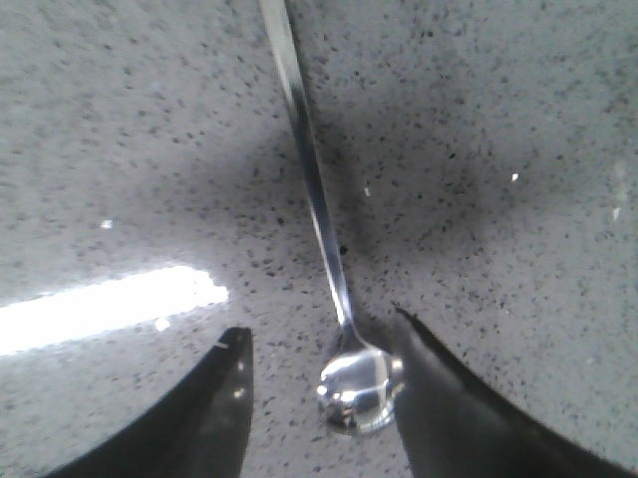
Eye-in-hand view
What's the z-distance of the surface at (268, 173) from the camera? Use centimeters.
18.4 centimeters
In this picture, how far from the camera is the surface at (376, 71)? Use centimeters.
18.4 centimeters
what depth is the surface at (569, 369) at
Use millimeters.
213 millimeters
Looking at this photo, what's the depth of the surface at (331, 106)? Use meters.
0.184 meters
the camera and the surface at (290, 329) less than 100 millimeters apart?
No
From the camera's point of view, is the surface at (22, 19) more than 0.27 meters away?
No
